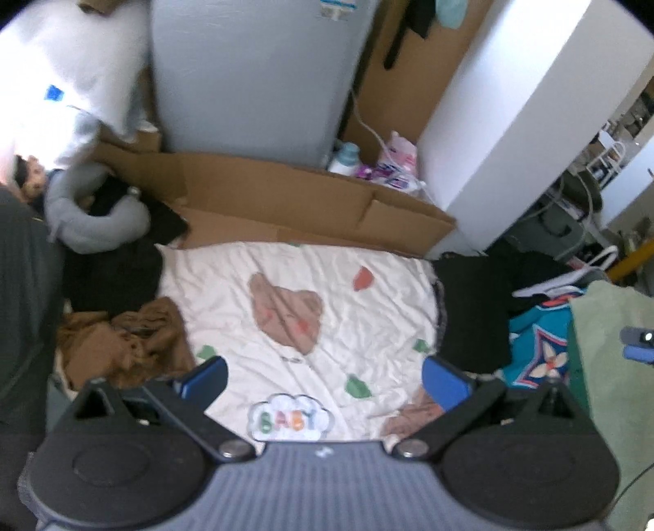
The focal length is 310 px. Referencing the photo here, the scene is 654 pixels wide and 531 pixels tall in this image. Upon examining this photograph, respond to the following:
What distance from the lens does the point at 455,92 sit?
2.204ft

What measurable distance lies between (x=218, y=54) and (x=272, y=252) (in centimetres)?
53.0

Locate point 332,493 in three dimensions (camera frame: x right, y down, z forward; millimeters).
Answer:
(1, 39, 46)

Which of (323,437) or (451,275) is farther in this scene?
(451,275)

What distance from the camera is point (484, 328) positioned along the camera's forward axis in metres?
0.755

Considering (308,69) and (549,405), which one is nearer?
(549,405)

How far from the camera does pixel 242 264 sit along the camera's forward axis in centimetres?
76.3

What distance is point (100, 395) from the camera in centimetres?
6.9

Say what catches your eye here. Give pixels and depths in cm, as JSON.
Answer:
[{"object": "white printed sheet", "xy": [294, 286], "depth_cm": 77.2}]

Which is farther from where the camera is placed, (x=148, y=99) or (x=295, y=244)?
(x=295, y=244)

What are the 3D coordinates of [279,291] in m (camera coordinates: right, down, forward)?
(-0.119, 0.020, 0.751)

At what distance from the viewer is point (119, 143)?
58.2 centimetres

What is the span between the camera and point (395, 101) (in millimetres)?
779

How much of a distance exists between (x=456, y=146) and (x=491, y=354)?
0.581 meters

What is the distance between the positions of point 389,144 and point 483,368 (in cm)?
73.5

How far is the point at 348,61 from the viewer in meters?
0.498

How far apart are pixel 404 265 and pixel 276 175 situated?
0.440 meters

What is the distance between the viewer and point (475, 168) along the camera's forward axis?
619mm
